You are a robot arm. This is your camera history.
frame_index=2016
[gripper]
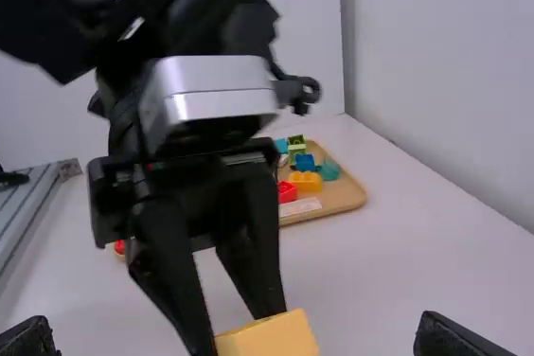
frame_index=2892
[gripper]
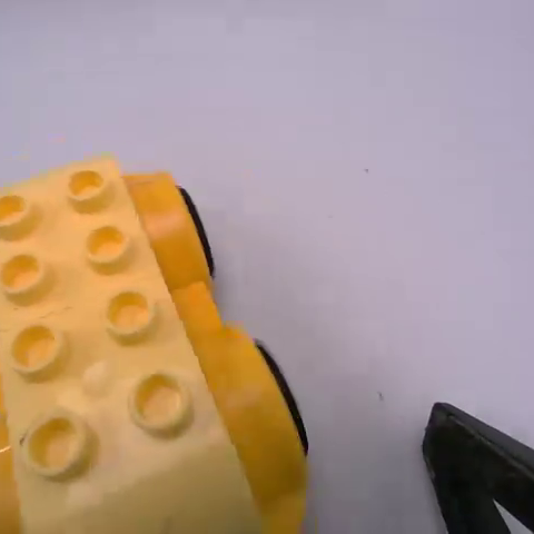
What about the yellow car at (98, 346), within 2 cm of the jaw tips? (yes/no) no
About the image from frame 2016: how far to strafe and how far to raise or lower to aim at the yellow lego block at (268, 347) right: 1.3 cm / down: 3.8 cm
